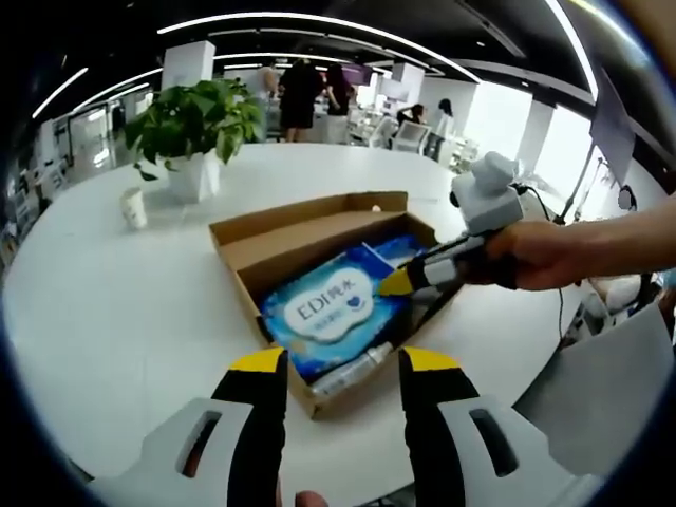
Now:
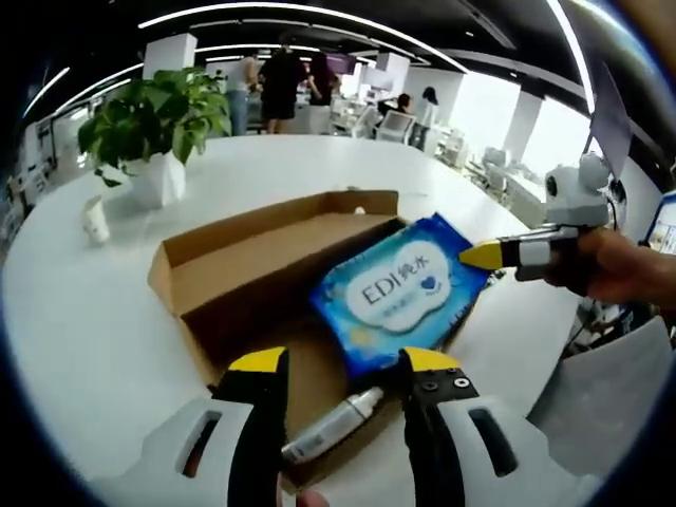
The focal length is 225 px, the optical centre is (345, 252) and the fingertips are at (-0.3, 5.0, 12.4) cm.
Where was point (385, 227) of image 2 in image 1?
[395, 220]
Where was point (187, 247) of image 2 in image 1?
[232, 230]
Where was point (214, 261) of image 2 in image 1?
[257, 241]
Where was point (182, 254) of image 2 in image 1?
[227, 235]
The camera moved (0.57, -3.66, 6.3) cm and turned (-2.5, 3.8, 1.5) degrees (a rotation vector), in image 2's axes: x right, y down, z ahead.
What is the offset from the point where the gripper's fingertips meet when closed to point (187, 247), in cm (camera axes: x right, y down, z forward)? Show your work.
Match in image 1: (232, 230)
Lens distortion: large, but it has little effect on this depth
Corrected for the turn = (232, 230) rotated by (2.5, -3.8, -1.5) degrees = (211, 222)
Shift in y = 222 - 247 = -25 px
Pixels from centre = 222 - 252 = -30 px
Depth = (focal length * move down - pixels from centre * move ahead) / shift = (225 * (-3.66) - (-30) * 6.3) / (-25) = (-823.5 - (-189)) / (-25) = -634.5 / (-25) = 25.4 cm
Right of the camera: about -21.8 cm
Down from the camera: about -0.7 cm
Offset = (right, down, depth) - fingertips = (-21.8, -0.7, 25.4) - (-0.3, 5.0, 12.4) = (-21.5, -5.7, 13.0) cm
Is that point where the fingertips would close? no
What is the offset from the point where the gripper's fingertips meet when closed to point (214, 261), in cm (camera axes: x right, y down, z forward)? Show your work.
Match in image 1: (257, 241)
Lens distortion: large, but it has little effect on this depth
Corrected for the turn = (257, 241) rotated by (2.5, -3.8, -1.5) degrees = (239, 233)
Shift in y = 233 - 261 = -28 px
Pixels from centre = 233 - 252 = -19 px
Depth = (focal length * move down - pixels from centre * move ahead) / shift = (225 * (-3.66) - (-19) * 6.3) / (-28) = (-823.5 - (-119.7)) / (-28) = -703.8 / (-28) = 25.1 cm
Right of the camera: about -16.6 cm
Down from the camera: about 1.1 cm
Offset = (right, down, depth) - fingertips = (-16.6, 1.1, 25.1) - (-0.3, 5.0, 12.4) = (-16.3, -3.9, 12.7) cm
Is that point where the fingertips would close? no
